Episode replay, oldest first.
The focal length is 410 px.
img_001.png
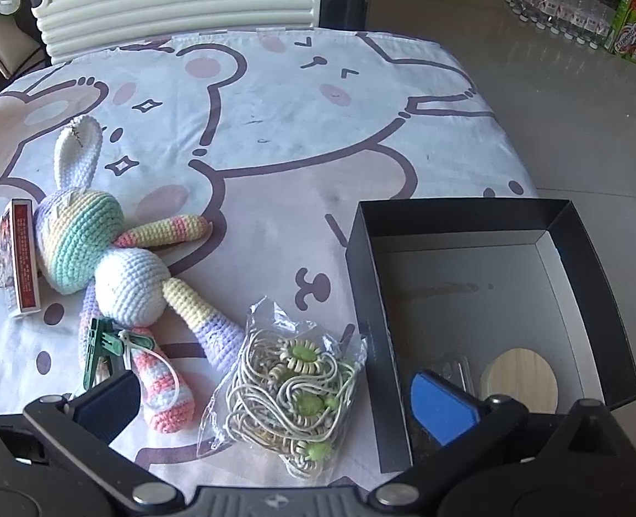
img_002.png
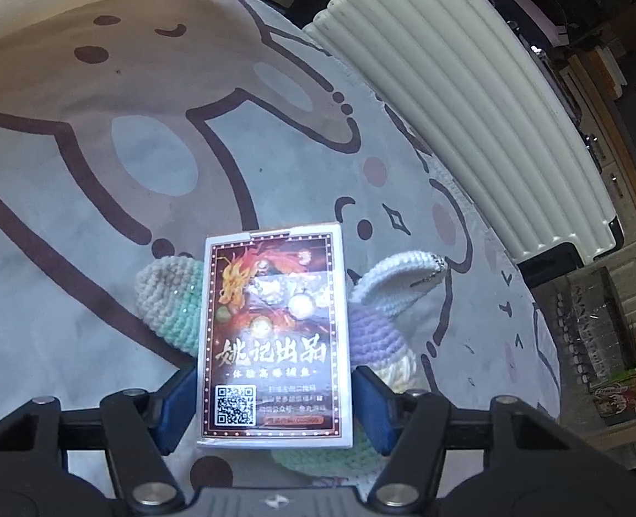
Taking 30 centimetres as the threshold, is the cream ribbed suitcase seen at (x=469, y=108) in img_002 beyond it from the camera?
Yep

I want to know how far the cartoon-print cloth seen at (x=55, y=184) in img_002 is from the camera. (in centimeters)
Roughly 16.2 centimetres

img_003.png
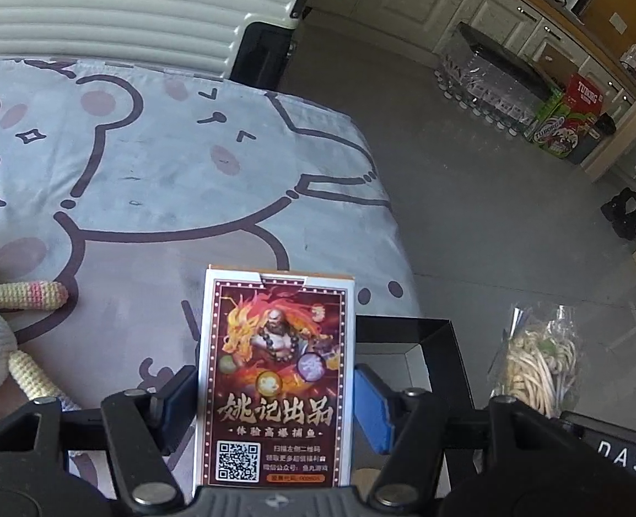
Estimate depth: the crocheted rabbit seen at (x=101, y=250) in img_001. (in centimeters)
Roughly 28.7 centimetres

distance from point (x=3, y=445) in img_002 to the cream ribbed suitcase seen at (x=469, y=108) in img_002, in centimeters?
Roughly 47.3 centimetres

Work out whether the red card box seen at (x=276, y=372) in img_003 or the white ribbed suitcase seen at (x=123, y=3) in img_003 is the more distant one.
The white ribbed suitcase

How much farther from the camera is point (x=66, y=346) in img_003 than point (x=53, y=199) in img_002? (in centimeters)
9.1 centimetres

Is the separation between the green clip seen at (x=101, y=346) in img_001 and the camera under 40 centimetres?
Yep

